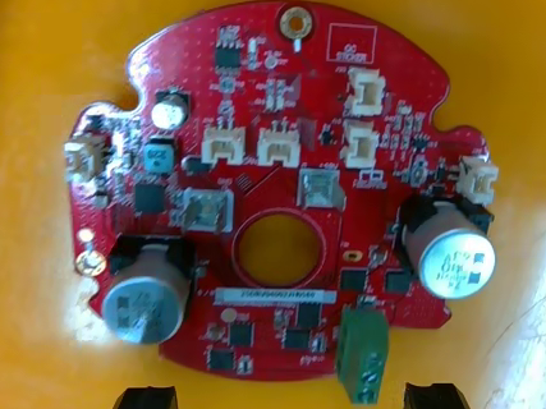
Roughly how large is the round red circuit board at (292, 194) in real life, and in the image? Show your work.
Real span ≈ 8.4 cm
Endpoints: (64, 146), (487, 235)
Span in pixels = √((487 − 64)² + (235 − 146)²) = 432 px
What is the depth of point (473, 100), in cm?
11.9
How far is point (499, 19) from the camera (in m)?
0.116
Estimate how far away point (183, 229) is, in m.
0.109
